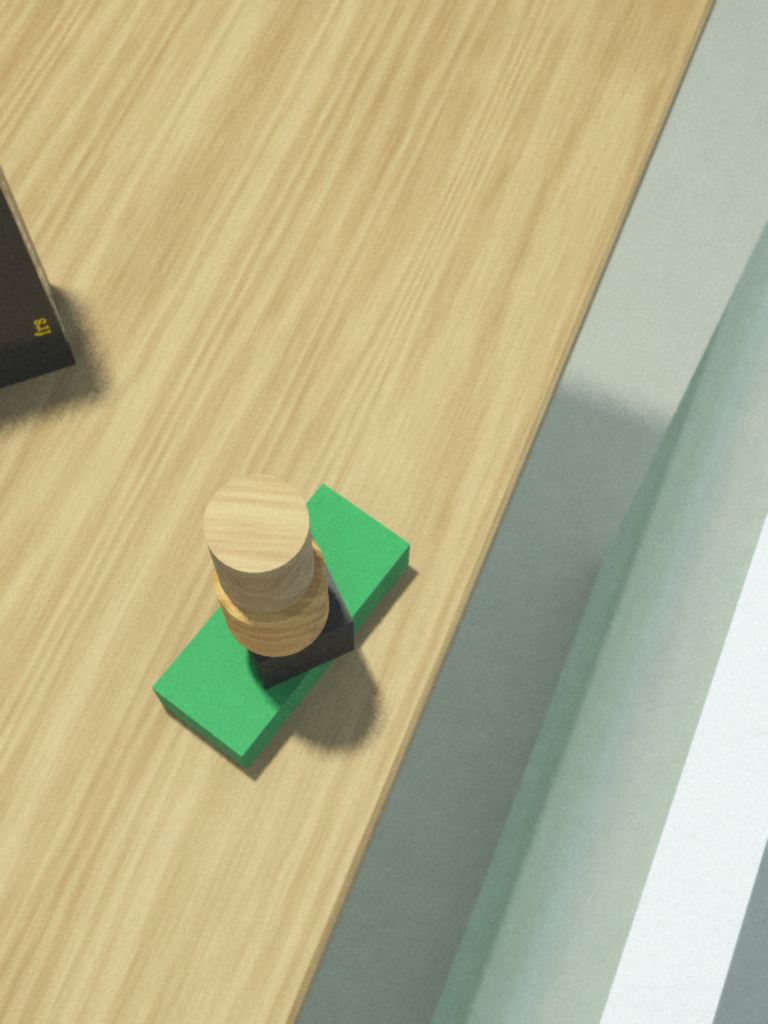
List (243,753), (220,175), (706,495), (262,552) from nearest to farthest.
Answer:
(262,552)
(243,753)
(706,495)
(220,175)

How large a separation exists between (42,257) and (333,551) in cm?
16.7

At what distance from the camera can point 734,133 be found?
143.4cm

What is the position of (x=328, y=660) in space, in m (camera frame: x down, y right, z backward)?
(0.046, -0.017, -0.411)

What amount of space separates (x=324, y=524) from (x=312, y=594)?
76 mm

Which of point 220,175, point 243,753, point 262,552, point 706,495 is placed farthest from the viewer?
point 220,175

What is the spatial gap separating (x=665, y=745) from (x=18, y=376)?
269 mm

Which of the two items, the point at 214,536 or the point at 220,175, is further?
the point at 220,175

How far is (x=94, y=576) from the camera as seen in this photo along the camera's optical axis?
44.4 centimetres

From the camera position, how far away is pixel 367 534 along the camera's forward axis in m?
0.429

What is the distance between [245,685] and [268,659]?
0.031m

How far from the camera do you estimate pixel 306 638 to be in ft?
1.228

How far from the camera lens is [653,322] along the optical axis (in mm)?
1344

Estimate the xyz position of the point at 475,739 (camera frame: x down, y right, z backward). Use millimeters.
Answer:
(204, 82, -1181)

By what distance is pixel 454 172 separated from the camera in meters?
0.507

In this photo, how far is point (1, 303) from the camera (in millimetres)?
425

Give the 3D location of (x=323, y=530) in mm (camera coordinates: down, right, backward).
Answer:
(6, -20, -429)

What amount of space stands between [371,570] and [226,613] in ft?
0.245

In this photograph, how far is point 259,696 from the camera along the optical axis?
1.339ft

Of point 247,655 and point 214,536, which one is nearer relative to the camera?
point 214,536

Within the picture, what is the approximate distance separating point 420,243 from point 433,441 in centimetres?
8.2

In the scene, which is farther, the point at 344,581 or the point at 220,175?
the point at 220,175

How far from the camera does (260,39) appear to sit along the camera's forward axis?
1.739 ft
